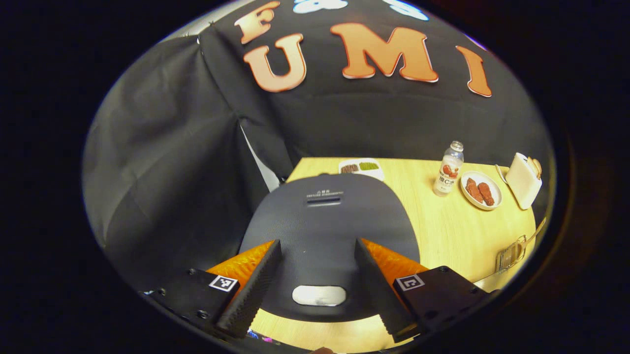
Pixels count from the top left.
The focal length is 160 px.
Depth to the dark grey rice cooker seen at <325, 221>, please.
7.5 inches
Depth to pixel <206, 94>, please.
21.3 inches
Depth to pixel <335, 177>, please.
10.1 inches
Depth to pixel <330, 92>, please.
19.8 inches
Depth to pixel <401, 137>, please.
20.5 inches
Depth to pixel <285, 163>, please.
39.3 inches
